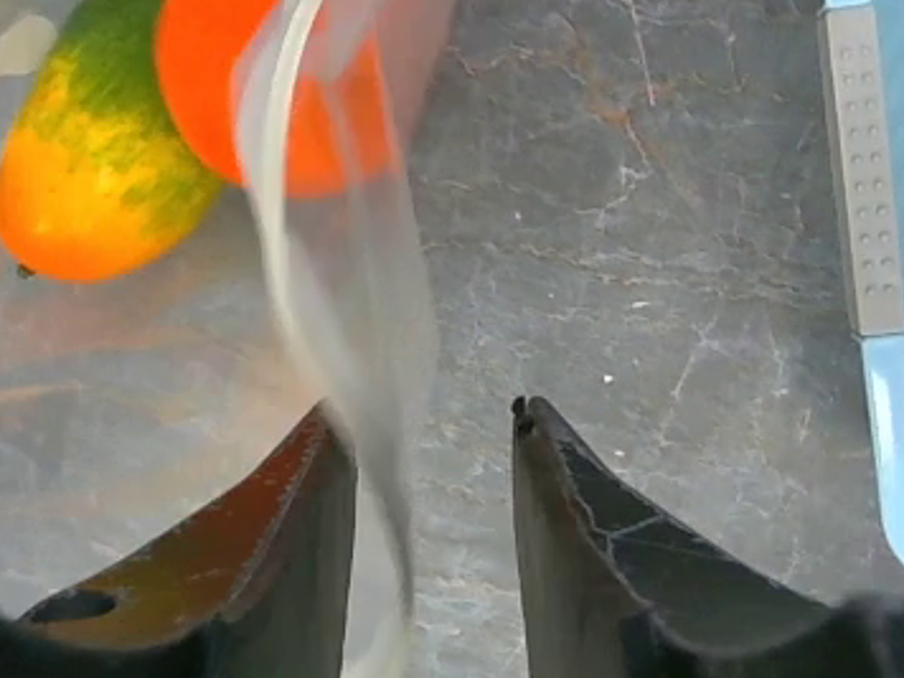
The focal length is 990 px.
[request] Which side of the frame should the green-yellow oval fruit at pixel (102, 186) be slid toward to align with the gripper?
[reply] right
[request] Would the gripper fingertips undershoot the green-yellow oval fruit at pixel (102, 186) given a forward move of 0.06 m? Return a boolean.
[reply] true
